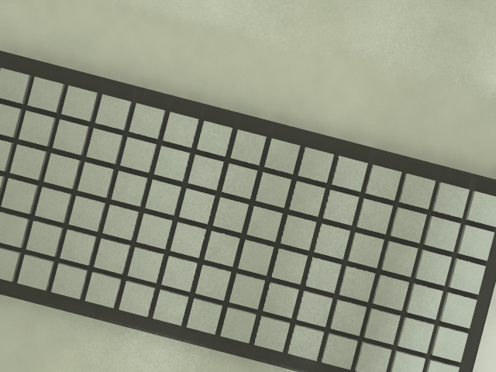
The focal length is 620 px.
- 3D distance between the keyboard at (237, 229) and the point at (477, 107) (inches): 6.1
- the keyboard at (237, 229) camera range (inches): 13.4
- distance from camera to the point at (477, 107) (inches): 14.0
- range the point at (313, 231) to the point at (291, 243) (inches): 0.5
- the point at (174, 173) to the point at (229, 80) dist (inches): 2.5
- camera-to-point at (184, 91) distance (inches): 14.0
- the point at (229, 80) range from camera (inches): 14.0
- distance camera to the point at (289, 353) (inches): 13.4
